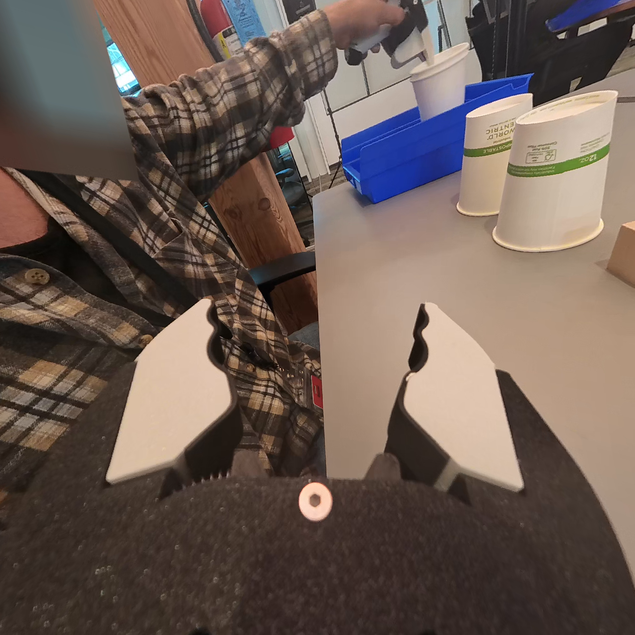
**Question:** Which is nearest the camera out of the wooden post seen at (254,213) and the surface at (491,146)?
**Answer:** The surface at (491,146).

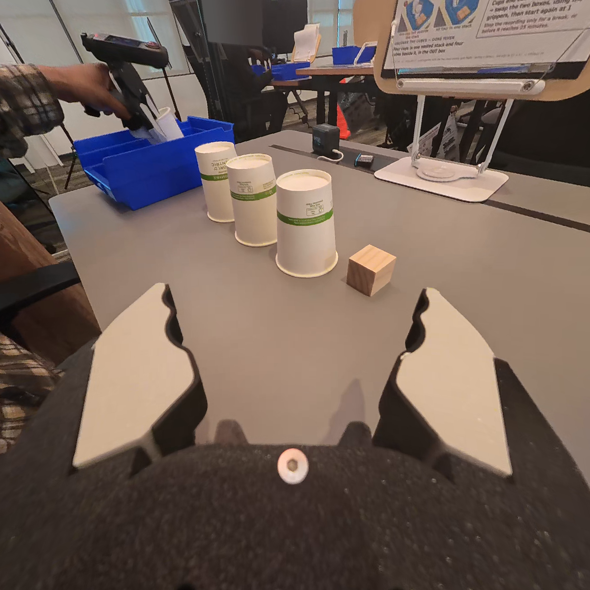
**Question:** Which is nearest the camera out of the blue bin seen at (152,173) and the surface at (416,163)?
**Answer:** The blue bin seen at (152,173).

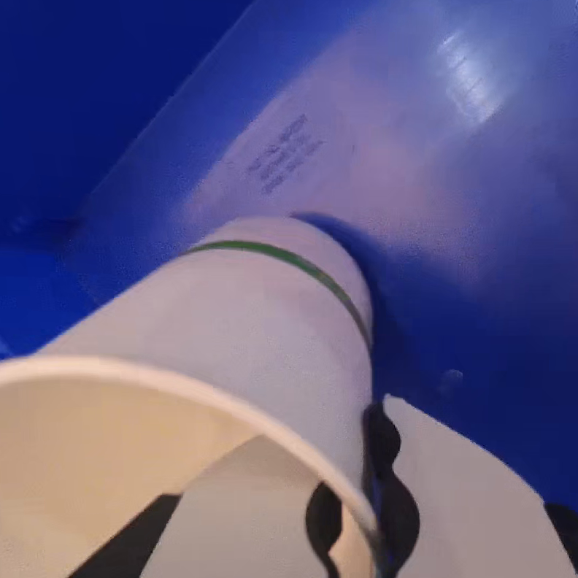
**Question:** Which is nearest the camera out of the upright paper cup seen at (216,357) and the surface at (465,43)?
**Answer:** The upright paper cup seen at (216,357).

